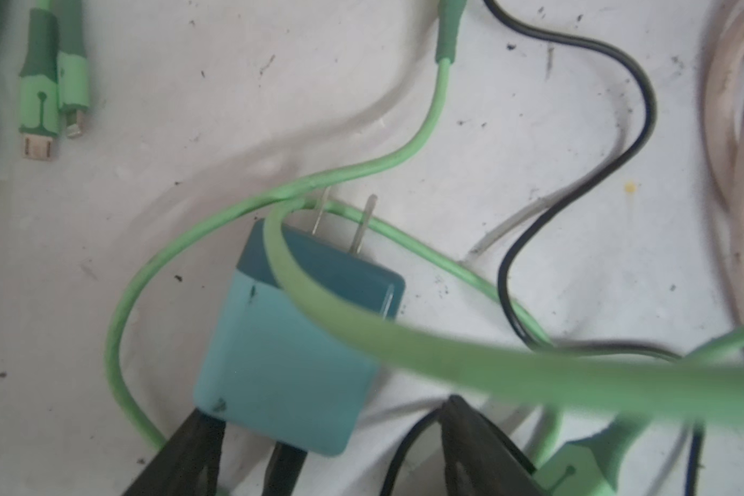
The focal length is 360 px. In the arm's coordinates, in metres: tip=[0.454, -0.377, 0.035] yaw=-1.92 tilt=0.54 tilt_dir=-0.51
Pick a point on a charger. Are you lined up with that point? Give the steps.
Charger: at (294, 350)
Spot straight below the gripper: (330, 423)
Offset right in the image ≈ -0.009 m
Offset up in the image ≈ 0.020 m
Image right, in the arm's axes = (cos(yaw), sin(yaw)) = (cos(-1.92), sin(-1.92)) = (-0.342, -0.940)
Image up, in the arm's axes = (-sin(yaw), cos(yaw)) = (0.940, -0.342)
Move = offset right * image right + offset up * image up = -0.009 * (-0.342, -0.940) + 0.020 * (0.940, -0.342) = (0.022, 0.002) m
Goal = tip + move = (0.454, -0.377) + (0.022, 0.002) = (0.476, -0.375) m
Distance to move = sqrt(0.022^2 + 0.002^2) = 0.022 m
Lined up (within 0.02 m)? 0.022 >= 0.02, so no
